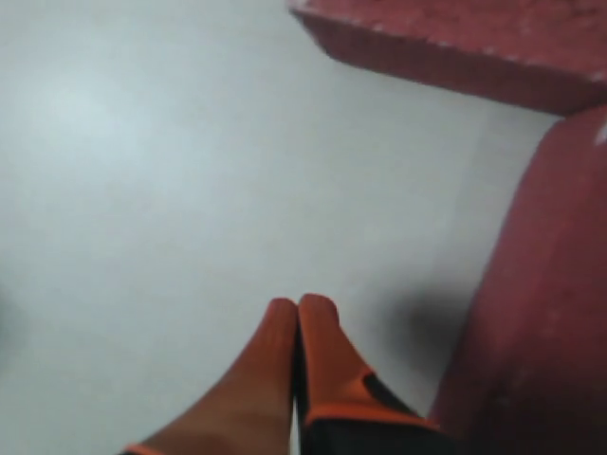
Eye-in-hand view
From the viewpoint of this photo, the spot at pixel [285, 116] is 14.7 centimetres away.
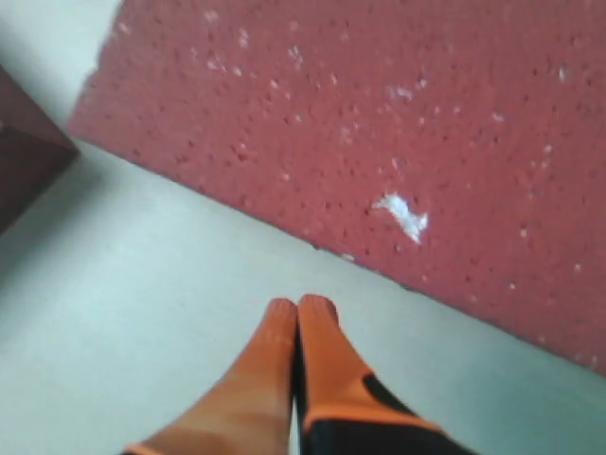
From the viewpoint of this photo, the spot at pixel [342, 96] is 14.6 centimetres away.
